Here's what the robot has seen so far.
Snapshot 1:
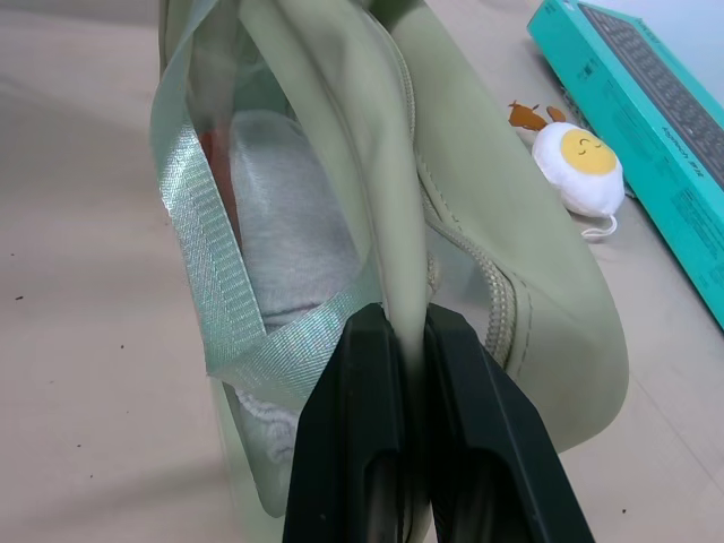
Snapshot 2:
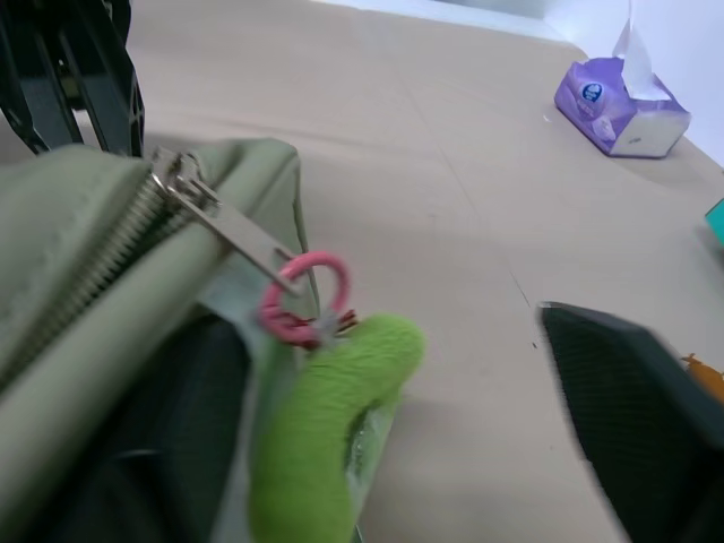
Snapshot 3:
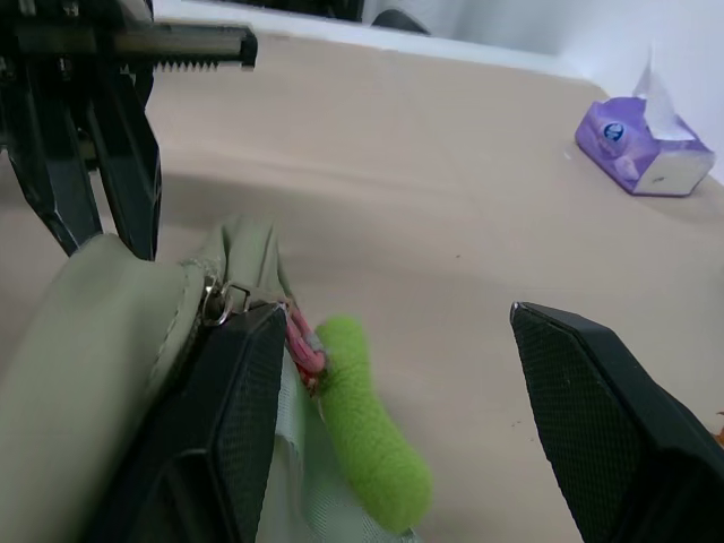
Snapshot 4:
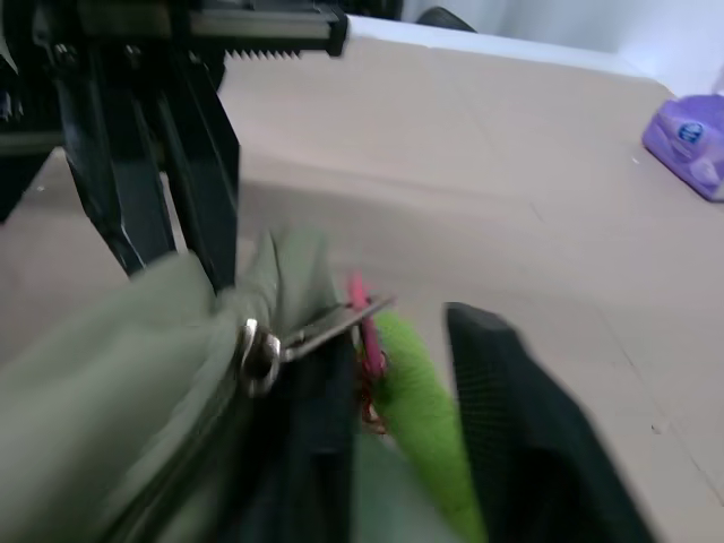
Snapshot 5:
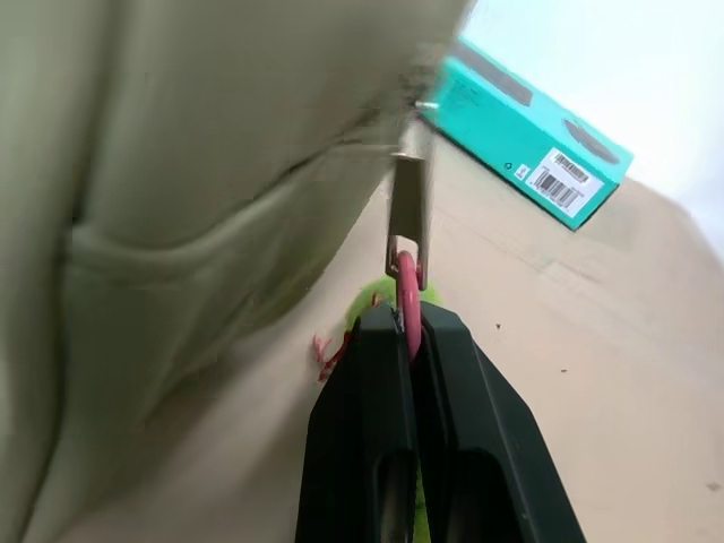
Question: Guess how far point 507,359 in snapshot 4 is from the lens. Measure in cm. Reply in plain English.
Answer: About 7.3 cm.

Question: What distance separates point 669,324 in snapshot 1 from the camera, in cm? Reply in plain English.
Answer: Approximately 34.3 cm.

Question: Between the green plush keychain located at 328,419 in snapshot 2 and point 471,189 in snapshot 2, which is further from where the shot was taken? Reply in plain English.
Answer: My answer is point 471,189 in snapshot 2.

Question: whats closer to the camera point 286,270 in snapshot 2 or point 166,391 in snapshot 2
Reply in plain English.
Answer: Point 166,391 in snapshot 2, I think.

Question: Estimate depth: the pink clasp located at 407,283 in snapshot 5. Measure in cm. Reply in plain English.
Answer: Its depth is about 8.2 cm.

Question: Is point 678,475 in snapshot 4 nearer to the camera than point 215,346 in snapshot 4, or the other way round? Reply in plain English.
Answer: I'd say point 215,346 in snapshot 4.

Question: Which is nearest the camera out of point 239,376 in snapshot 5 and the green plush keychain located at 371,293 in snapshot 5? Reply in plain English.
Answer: Point 239,376 in snapshot 5 is closer to the camera.

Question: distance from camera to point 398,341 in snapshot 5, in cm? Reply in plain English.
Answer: 7.5 cm, roughly.

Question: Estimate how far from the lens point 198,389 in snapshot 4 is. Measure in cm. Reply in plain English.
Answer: 6.4 cm.

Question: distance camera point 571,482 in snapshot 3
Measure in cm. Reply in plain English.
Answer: It's roughly 7.4 cm from the lens.

